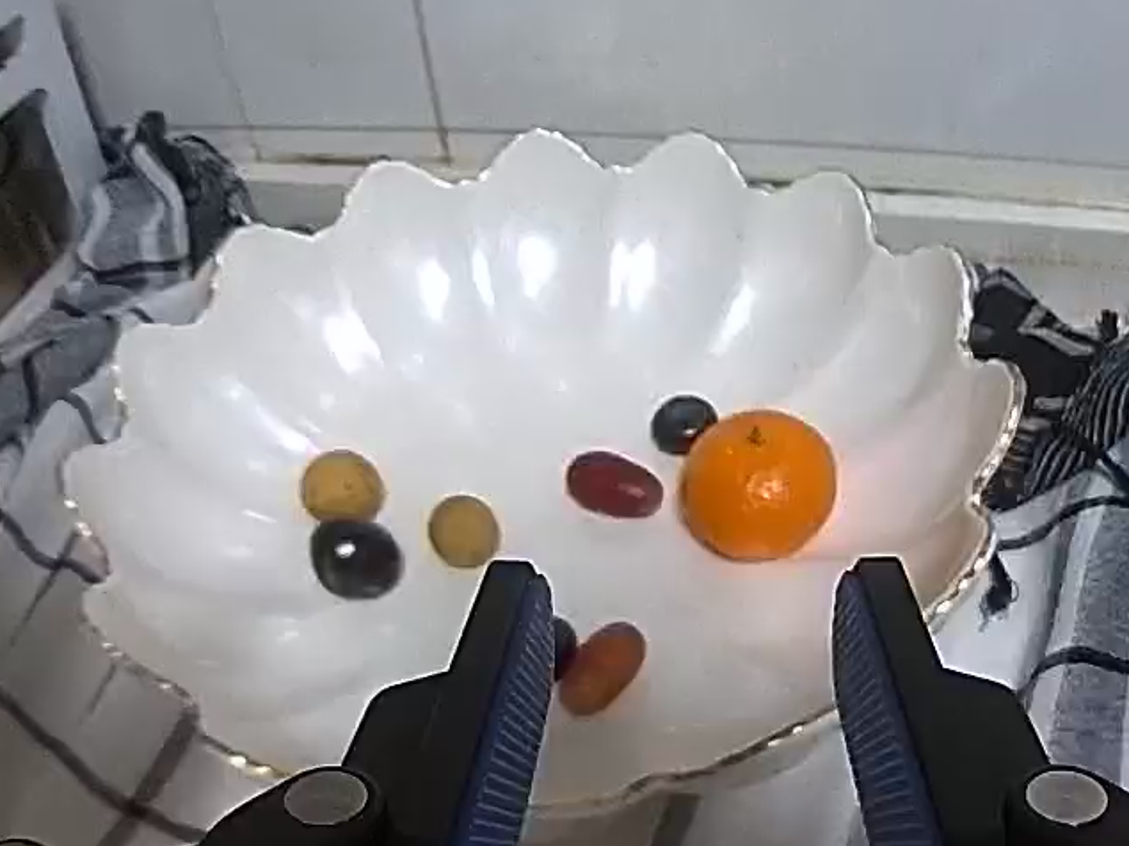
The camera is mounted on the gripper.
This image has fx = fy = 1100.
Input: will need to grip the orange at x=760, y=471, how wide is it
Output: about 0.047 meters
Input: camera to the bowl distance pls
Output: about 0.411 meters
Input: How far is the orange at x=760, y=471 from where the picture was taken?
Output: about 0.317 meters
